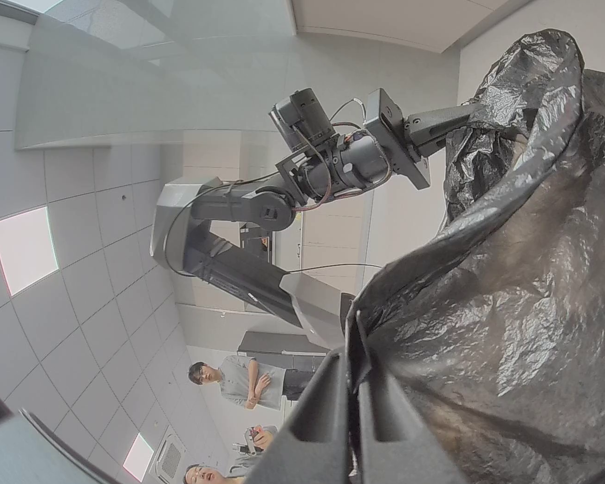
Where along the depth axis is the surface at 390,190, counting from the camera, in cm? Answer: Roughly 186.8 centimetres from the viewpoint.
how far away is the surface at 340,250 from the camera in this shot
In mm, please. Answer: About 2656 millimetres from the camera.
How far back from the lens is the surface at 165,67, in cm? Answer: The depth is 87.7 centimetres.
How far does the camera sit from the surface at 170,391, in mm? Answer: The depth is 3089 millimetres.
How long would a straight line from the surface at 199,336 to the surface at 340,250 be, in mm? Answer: That's roughly 2656 millimetres.
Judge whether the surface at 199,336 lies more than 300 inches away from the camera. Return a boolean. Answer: false
